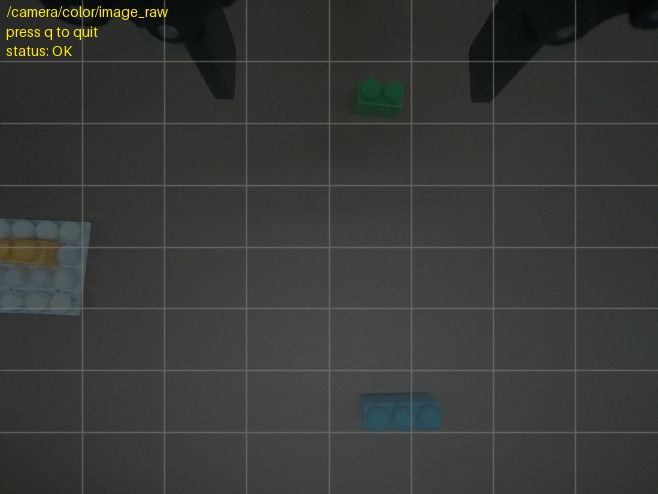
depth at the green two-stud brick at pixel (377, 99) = 54.0 cm
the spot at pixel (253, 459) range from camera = 51.3 cm
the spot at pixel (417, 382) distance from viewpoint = 53.0 cm
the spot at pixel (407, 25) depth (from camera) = 60.2 cm
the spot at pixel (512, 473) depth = 51.6 cm
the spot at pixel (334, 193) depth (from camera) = 56.3 cm
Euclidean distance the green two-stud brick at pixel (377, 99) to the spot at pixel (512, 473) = 52.6 cm
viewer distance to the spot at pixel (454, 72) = 59.2 cm
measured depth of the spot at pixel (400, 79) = 58.9 cm
